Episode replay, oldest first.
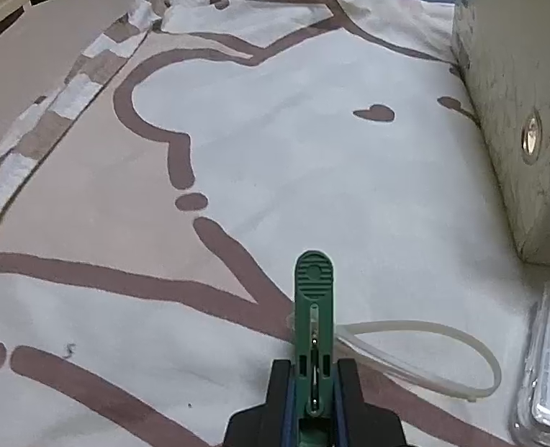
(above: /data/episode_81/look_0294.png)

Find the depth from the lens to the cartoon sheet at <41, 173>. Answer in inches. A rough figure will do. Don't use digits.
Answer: Eight inches
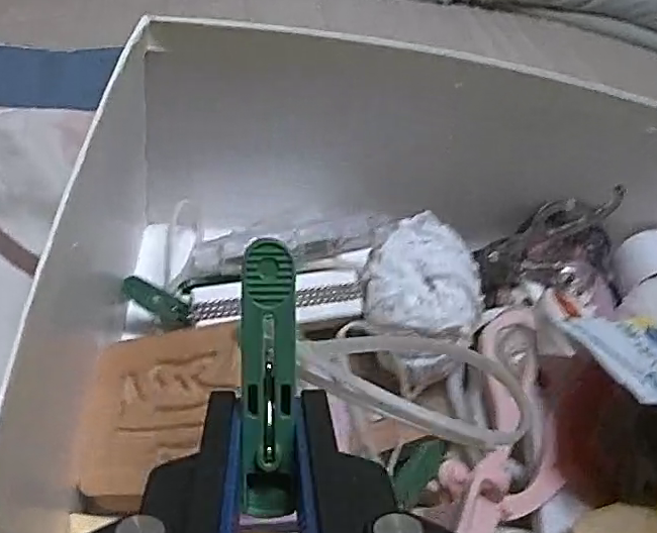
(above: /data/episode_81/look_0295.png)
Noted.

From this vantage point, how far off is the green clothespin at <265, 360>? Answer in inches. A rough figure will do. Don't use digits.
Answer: Five inches
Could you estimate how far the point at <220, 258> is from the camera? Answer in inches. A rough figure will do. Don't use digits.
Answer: Ten inches
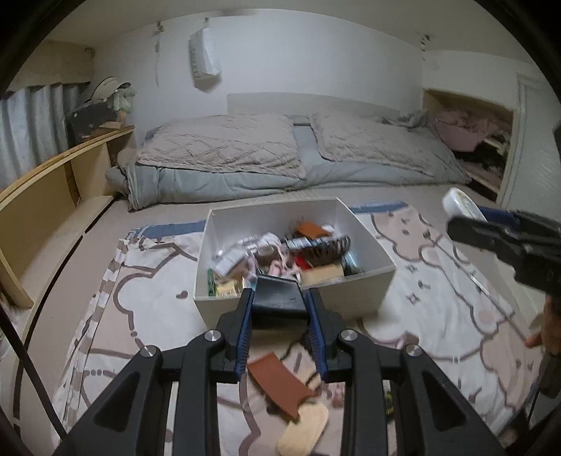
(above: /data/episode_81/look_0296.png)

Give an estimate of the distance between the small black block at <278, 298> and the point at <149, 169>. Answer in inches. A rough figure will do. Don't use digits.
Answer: Thirty-two inches
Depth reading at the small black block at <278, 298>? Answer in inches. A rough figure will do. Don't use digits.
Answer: Four inches
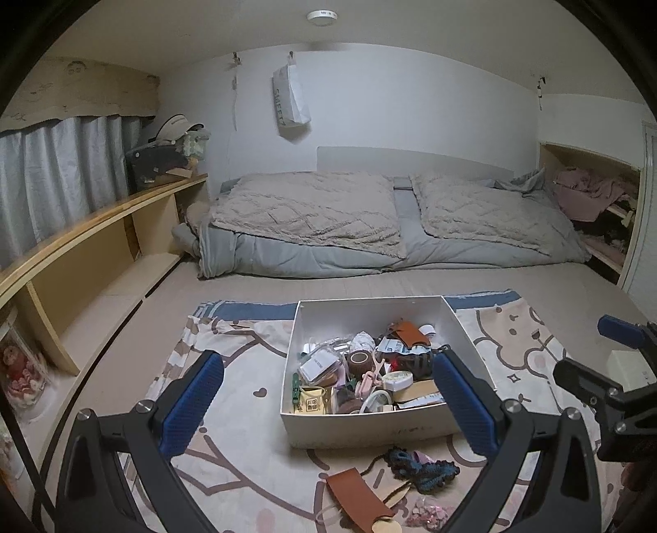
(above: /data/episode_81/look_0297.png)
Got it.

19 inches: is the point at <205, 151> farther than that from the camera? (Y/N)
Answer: Y
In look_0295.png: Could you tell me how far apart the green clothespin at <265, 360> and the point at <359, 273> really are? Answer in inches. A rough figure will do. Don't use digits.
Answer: Five inches
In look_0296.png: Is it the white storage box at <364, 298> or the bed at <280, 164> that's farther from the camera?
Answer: The bed
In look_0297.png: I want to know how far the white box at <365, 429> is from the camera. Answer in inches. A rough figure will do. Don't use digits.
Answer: Twelve inches
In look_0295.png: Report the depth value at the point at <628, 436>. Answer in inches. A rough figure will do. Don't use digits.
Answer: Eight inches
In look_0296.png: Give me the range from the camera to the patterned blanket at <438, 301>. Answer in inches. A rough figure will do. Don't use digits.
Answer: Fourteen inches
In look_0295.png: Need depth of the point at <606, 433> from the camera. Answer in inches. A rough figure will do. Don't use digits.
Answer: Eight inches
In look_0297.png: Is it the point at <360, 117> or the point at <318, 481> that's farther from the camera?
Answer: The point at <360, 117>
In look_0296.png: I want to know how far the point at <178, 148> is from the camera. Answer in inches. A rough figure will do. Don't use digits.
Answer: Twenty-nine inches
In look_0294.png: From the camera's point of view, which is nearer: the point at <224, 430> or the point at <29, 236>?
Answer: The point at <224, 430>
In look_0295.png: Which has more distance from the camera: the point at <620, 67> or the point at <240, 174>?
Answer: The point at <620, 67>
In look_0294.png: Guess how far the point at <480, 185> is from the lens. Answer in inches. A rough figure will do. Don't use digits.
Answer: Nine inches
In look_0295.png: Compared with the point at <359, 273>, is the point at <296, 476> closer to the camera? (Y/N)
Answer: Y
